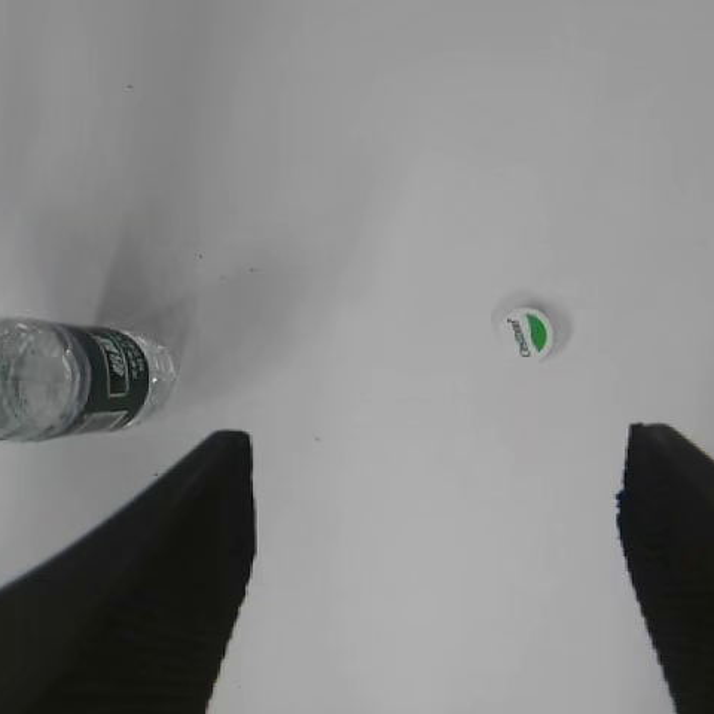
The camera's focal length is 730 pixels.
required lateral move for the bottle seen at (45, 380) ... Left.
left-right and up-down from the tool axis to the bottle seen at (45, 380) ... Left by 17.6 centimeters; down by 8.6 centimeters.
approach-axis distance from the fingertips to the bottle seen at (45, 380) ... 20.1 centimeters.
